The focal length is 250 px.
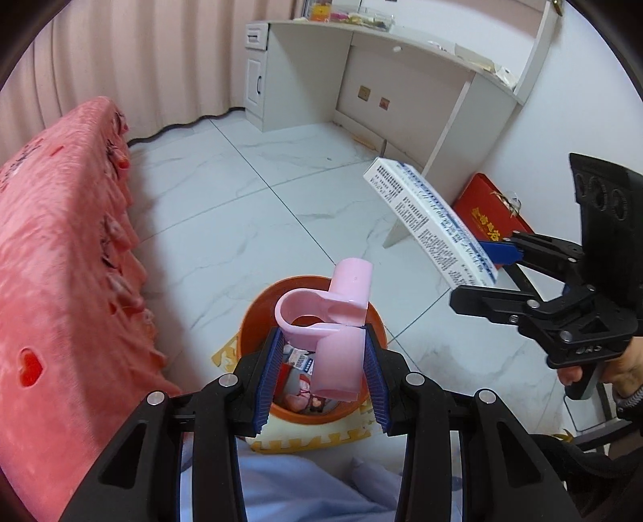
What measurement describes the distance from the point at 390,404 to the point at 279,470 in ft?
0.915

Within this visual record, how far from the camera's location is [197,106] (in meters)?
1.198

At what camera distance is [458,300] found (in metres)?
0.120

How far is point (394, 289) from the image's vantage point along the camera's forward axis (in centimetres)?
83.2

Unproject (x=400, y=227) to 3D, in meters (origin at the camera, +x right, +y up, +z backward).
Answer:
(0.298, 0.179, -0.857)

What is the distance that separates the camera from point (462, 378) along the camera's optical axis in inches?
27.14

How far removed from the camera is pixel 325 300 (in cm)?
11.1

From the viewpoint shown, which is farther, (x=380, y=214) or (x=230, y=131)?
(x=230, y=131)

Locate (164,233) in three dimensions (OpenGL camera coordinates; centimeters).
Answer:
(-59.3, 16.5, -80.6)

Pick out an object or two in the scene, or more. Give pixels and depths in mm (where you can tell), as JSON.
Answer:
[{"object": "orange trash bin", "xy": [257, 317], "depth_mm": 369}, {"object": "red cover", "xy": [60, 249]}, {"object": "white desk", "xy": [362, 76], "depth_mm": 1127}, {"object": "red box", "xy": [494, 213], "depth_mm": 819}, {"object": "yellow foam mat", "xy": [314, 438], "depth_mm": 492}]

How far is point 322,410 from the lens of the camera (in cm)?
50.5

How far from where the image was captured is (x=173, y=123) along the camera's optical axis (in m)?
1.191

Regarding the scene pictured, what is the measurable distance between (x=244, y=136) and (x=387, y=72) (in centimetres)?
91.7

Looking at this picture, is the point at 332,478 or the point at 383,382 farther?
the point at 332,478

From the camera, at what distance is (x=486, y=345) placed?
0.762 metres

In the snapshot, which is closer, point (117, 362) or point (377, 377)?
point (377, 377)

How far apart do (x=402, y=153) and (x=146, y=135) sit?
162.4 cm

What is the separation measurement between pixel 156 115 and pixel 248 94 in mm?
621
